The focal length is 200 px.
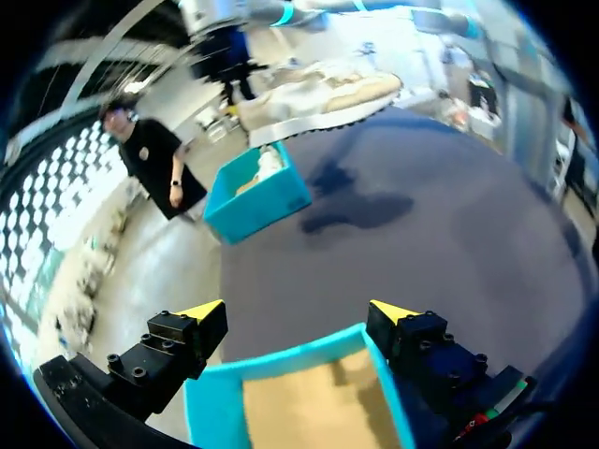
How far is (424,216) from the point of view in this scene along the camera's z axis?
37.9cm

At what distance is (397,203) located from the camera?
43.8 centimetres

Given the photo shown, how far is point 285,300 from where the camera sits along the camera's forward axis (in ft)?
1.344

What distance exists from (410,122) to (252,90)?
0.706 meters

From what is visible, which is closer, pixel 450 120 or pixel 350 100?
pixel 350 100

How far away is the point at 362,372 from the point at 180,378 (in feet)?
0.991

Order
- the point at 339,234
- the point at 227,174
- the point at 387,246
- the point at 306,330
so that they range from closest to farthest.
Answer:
the point at 306,330
the point at 387,246
the point at 339,234
the point at 227,174

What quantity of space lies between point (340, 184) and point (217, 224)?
15.33 inches

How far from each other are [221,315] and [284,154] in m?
0.547

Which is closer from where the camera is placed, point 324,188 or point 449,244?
point 449,244

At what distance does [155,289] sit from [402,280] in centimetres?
308.0

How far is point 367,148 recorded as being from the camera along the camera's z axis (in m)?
0.653

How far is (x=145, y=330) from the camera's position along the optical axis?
69.78 inches

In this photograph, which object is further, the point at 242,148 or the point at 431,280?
the point at 242,148

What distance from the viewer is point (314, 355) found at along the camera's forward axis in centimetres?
21.9

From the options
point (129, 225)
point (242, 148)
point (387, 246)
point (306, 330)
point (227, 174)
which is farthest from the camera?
point (129, 225)

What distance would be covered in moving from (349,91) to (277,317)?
0.429 m

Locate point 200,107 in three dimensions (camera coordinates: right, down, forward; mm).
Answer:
(-3722, -4690, 5862)

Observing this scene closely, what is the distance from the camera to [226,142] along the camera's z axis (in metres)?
5.784

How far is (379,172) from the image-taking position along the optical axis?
53.7 cm

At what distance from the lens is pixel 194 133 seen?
21.142ft

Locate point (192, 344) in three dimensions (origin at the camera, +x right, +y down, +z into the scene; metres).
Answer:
(-0.047, 0.051, 0.068)

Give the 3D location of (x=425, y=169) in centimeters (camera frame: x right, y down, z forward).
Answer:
(36.1, -16.9, 45.9)
